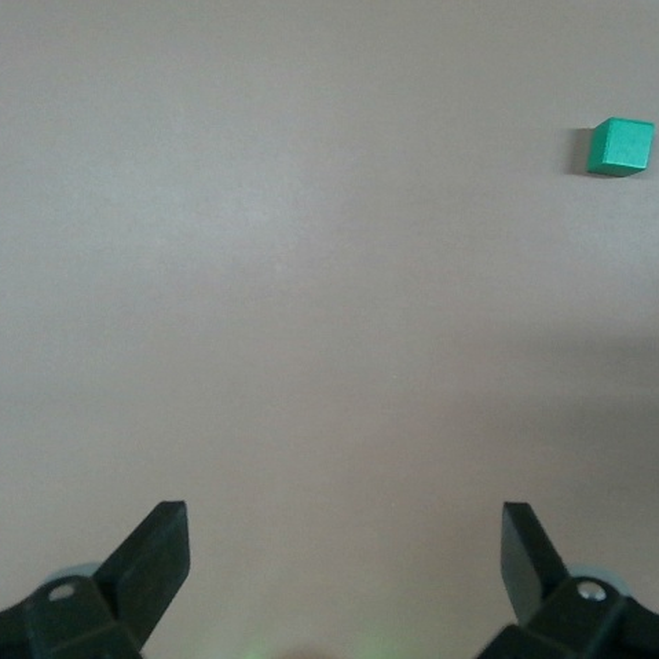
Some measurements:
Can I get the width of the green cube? 5.9 cm
